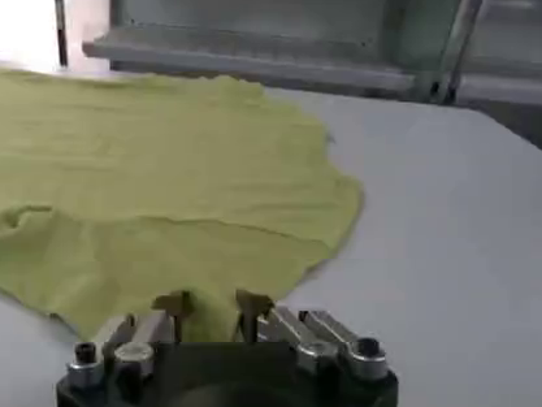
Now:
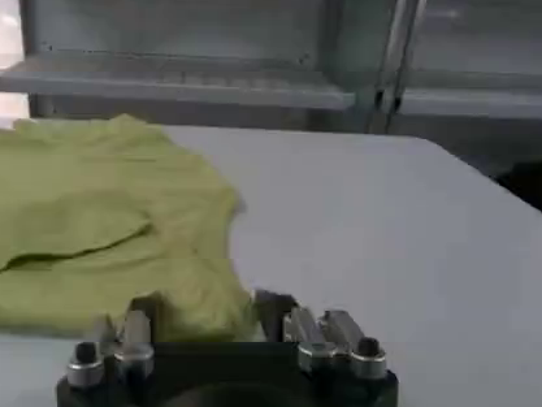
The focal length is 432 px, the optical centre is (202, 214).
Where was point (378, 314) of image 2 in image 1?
[430, 205]
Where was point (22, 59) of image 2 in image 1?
[109, 29]
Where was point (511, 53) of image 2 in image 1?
out of view
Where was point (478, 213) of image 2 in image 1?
[512, 163]
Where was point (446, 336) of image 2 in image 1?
[475, 220]
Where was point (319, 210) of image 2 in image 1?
[387, 150]
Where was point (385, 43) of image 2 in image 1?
[448, 30]
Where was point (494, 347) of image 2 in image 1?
[506, 228]
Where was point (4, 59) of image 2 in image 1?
[96, 28]
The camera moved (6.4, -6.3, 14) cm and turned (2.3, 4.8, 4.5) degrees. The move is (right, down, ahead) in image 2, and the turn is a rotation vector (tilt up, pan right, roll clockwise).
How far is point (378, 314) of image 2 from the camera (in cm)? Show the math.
Match in image 1: (430, 205)
Lens distortion: small
Without the rotation = (430, 205) rotated by (-2.3, -4.8, -4.5) degrees = (385, 207)
Disparity in y = 207 - 314 = -107 px
Pixels from centre = 207 - 214 = -7 px
Depth = (focal length × move down - pixels from centre × move ahead) / disparity = (432 × (-6.3) - (-7) × 14) / (-107) = (-2721.6 - (-98)) / (-107) = -2623.6 / (-107) = 24.5 cm
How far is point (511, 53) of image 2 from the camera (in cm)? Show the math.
Match in image 1: out of view, so can't triangulate
Depth ≈ 136.0 cm
